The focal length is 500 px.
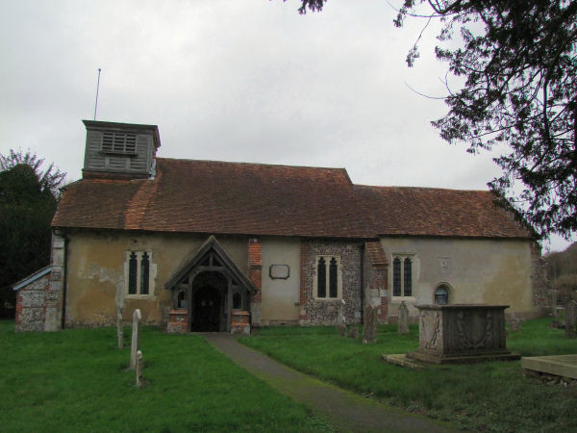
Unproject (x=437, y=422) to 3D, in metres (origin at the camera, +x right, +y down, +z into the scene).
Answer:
(2.25, 3.12, 7.60)

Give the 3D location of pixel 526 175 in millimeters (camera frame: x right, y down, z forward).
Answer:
(4173, -717, 8805)

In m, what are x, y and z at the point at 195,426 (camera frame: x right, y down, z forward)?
(-1.32, 2.99, 7.16)

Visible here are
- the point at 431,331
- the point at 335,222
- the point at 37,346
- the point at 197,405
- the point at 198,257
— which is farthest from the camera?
the point at 335,222

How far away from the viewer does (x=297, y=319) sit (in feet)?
77.5

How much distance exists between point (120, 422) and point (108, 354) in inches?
301

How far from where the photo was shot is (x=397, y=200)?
28297mm

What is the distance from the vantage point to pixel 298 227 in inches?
945

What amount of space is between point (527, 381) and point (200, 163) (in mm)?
21856

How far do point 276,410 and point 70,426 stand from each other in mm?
3034

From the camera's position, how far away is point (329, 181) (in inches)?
1117

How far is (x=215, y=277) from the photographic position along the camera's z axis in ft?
74.5

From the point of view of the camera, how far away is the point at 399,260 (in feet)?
83.4

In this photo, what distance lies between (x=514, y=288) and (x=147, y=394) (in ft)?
74.3

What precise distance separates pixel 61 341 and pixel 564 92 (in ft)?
54.4

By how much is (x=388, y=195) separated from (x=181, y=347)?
660 inches

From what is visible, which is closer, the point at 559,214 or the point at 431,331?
the point at 559,214

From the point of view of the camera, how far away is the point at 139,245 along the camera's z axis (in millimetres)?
22609

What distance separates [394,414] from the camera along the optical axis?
8133 mm

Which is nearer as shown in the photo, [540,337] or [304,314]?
[540,337]

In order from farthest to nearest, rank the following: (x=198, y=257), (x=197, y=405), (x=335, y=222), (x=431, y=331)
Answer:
(x=335, y=222) > (x=198, y=257) > (x=431, y=331) > (x=197, y=405)

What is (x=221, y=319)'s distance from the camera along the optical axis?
893 inches

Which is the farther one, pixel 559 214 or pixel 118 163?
pixel 118 163
